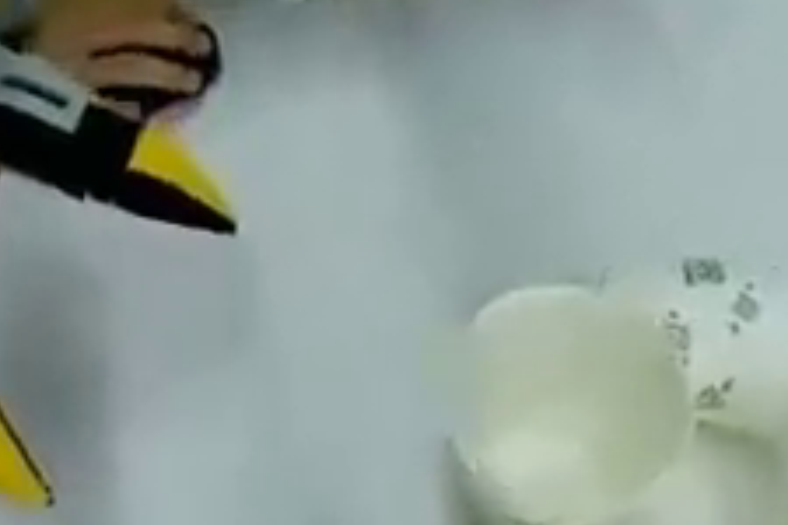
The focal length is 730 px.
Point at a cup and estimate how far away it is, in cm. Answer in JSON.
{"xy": [572, 428], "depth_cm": 21.2}
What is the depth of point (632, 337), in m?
0.219
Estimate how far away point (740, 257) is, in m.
0.328
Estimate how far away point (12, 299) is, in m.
0.329
